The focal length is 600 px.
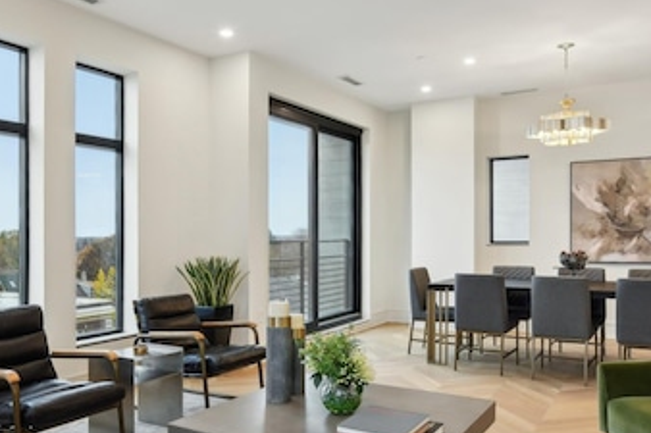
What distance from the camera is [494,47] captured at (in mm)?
5777

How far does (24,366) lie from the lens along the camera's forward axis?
10.8 feet

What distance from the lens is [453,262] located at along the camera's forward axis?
7727 millimetres

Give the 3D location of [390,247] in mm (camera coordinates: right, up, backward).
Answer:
(899, -448, -8581)

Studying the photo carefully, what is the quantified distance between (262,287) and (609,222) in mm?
4160

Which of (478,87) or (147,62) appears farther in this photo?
(478,87)

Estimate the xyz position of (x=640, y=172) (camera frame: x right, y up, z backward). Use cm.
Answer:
(356, 49, -705)

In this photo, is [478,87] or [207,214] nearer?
[207,214]

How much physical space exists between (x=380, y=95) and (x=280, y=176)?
5.95 ft

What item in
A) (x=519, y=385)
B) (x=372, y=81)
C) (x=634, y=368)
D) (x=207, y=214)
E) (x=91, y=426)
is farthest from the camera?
(x=372, y=81)

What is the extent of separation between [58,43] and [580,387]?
16.0ft

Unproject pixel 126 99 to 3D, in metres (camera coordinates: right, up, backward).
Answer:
(-1.74, 1.02, -5.26)

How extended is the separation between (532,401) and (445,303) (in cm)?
176

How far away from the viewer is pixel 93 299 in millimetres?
4904

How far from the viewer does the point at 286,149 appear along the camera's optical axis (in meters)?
6.93

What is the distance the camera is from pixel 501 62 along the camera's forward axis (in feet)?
20.6

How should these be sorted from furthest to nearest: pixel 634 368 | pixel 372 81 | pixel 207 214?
pixel 372 81 → pixel 207 214 → pixel 634 368

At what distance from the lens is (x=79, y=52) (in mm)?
4697

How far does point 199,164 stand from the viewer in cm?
580

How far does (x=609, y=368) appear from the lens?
2940 mm

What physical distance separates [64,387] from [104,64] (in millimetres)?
2845

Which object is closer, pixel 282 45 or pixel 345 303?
pixel 282 45

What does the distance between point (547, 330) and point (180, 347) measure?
3.09 m
